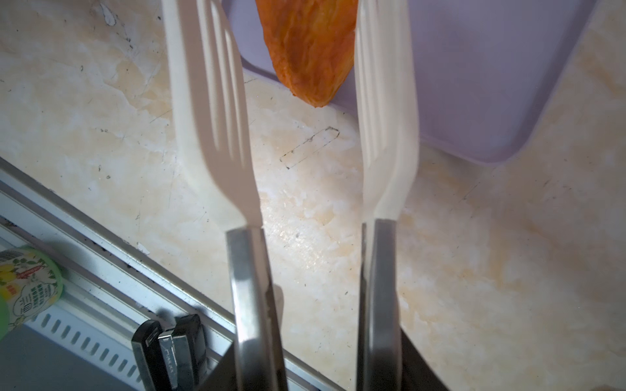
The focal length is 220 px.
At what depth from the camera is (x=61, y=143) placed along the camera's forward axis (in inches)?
7.70

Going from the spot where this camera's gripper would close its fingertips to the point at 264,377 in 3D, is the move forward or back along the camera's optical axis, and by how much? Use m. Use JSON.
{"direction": "back", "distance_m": 0.037}

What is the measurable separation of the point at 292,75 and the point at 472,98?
0.497 feet

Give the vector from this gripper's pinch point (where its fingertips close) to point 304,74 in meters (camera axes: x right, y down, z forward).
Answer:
(-0.008, -0.127, 0.059)

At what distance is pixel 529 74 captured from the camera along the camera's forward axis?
0.181 m

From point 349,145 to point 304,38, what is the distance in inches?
3.34

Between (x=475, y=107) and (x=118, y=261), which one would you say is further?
(x=118, y=261)

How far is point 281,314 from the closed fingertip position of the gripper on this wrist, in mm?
17

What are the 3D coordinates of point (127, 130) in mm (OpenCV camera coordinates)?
(-168, -50, 194)

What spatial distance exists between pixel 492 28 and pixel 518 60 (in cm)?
3.3

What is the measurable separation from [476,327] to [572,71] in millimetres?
239

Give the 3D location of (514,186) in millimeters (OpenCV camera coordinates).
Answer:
(182, -4, 202)

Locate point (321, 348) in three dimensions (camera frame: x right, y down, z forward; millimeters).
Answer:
(4, 159, 236)

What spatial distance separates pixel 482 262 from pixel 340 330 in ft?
0.514

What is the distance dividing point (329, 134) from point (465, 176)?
0.129 m

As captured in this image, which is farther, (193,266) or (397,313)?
(193,266)

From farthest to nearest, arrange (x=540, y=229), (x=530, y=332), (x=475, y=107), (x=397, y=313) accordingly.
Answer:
(x=530, y=332), (x=540, y=229), (x=475, y=107), (x=397, y=313)

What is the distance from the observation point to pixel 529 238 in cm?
21.2

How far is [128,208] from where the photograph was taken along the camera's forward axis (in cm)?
20.7

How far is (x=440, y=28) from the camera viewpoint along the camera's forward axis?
17.6cm

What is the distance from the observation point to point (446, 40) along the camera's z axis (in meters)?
0.177

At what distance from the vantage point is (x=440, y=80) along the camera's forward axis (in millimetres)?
183

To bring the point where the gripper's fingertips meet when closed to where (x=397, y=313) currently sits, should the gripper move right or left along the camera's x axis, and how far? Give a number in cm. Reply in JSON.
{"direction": "right", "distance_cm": 2.5}

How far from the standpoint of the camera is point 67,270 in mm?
216

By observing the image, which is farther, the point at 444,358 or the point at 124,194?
the point at 444,358

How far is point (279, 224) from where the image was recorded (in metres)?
0.209

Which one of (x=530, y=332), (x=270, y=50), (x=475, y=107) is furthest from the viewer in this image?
(x=530, y=332)
